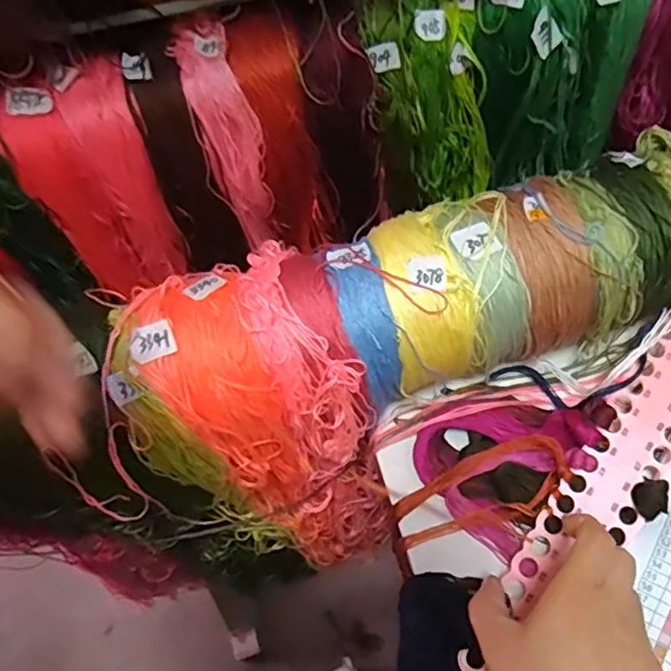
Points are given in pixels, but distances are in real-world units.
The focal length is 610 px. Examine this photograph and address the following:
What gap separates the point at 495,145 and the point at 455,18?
0.121 m

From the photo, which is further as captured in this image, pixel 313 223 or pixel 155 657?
pixel 155 657

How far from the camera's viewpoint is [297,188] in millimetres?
485

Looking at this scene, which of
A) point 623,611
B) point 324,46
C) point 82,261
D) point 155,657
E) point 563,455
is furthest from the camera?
point 155,657

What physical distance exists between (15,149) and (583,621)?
437 mm

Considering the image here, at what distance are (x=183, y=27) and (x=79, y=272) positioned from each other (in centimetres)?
18.5

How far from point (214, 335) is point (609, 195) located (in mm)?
257

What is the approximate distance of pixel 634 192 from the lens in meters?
0.381

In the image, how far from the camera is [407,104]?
44.3cm

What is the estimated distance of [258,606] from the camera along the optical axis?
1240mm

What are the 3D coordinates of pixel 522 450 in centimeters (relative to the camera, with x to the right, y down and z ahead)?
(12.4, 7.6, 38.6)

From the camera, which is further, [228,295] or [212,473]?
[212,473]

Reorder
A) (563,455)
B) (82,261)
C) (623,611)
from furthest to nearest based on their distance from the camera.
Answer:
(82,261)
(563,455)
(623,611)

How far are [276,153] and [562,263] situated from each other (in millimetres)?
219

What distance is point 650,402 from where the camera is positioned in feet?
1.275

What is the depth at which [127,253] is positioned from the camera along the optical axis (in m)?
0.496

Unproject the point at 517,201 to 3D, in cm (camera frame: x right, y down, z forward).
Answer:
(11.3, -8.1, 37.8)

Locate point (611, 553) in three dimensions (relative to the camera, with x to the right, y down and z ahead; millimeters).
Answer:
(152, 120, 312)

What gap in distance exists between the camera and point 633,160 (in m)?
0.401

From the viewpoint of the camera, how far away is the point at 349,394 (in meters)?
0.371

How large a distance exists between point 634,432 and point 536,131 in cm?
27.1

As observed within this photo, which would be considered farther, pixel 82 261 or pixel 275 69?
pixel 82 261

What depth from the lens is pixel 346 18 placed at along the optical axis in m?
0.421
